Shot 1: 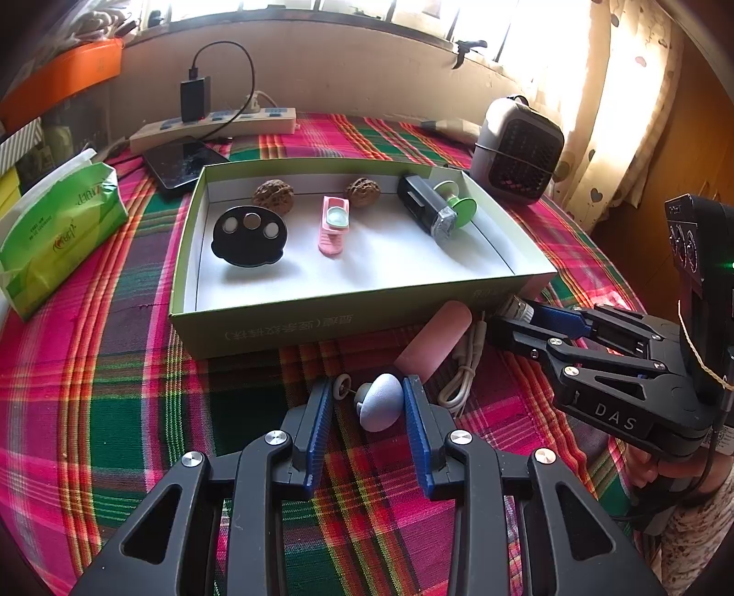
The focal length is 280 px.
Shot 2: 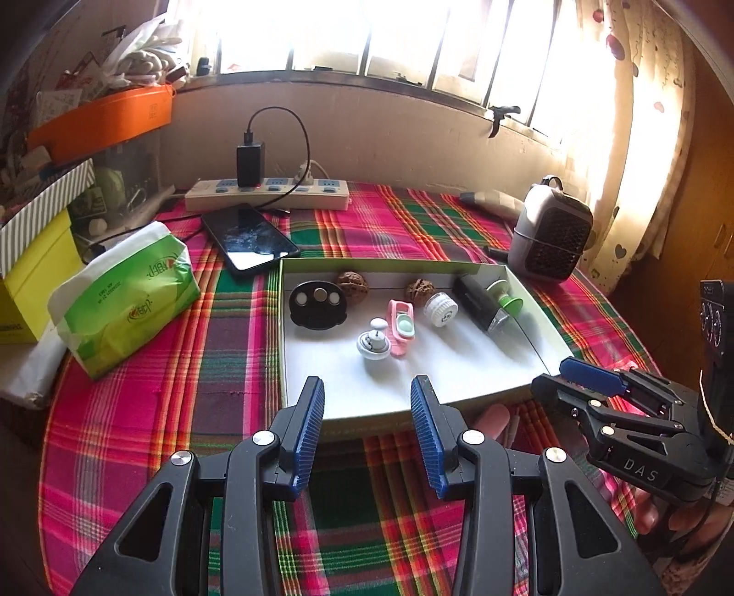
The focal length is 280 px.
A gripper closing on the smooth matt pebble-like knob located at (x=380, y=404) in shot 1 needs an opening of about 20 millimeters.
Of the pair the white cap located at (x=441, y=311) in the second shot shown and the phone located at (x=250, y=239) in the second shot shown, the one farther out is the phone.
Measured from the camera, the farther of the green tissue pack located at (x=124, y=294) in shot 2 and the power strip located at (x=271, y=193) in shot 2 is the power strip.
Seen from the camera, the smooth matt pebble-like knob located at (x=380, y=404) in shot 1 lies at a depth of 107 millimeters.
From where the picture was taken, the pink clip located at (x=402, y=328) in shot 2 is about 211 millimeters away.
